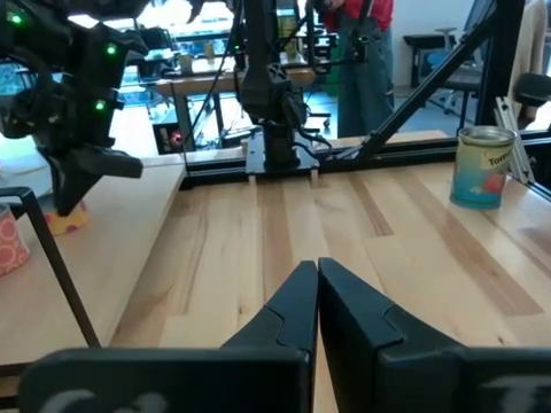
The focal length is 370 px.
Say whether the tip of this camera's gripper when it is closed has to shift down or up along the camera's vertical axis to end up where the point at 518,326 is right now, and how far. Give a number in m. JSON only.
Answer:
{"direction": "down", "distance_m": 0.087}

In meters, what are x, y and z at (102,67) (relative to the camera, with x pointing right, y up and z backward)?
(-0.178, 0.144, -0.384)

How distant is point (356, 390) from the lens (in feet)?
0.23

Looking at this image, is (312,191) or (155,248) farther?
(312,191)

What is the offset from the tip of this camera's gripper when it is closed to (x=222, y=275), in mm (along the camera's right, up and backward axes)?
(-72, -59, -315)

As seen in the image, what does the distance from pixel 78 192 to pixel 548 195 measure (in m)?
0.62

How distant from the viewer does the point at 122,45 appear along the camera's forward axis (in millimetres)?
391

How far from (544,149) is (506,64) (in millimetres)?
178

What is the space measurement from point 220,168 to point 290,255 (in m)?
0.30

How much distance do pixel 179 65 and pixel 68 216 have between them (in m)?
1.77

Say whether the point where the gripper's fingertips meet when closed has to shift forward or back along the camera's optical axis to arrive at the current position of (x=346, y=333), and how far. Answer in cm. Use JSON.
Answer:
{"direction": "back", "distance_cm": 3.4}

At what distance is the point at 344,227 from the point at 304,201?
3.90 inches

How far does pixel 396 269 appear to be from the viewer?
0.41 metres

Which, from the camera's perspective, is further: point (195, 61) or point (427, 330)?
point (195, 61)

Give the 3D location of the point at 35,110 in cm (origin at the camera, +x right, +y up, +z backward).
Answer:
(-23.2, 9.3, -36.0)

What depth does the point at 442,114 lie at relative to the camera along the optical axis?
3.65 metres

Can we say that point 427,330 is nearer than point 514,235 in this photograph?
Yes

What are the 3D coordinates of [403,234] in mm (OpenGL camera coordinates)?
(163, -36, -470)

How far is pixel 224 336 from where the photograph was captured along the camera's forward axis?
34.2 centimetres

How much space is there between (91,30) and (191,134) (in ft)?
5.38

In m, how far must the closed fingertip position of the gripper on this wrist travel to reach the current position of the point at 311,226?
0.40

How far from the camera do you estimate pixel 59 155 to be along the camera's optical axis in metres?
0.39

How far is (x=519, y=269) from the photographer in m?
0.39

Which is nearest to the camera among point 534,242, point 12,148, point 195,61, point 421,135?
point 534,242

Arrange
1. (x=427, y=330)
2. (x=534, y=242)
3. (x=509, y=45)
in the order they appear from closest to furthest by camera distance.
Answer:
(x=427, y=330), (x=534, y=242), (x=509, y=45)

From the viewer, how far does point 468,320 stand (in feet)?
1.10

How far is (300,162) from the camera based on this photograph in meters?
0.66
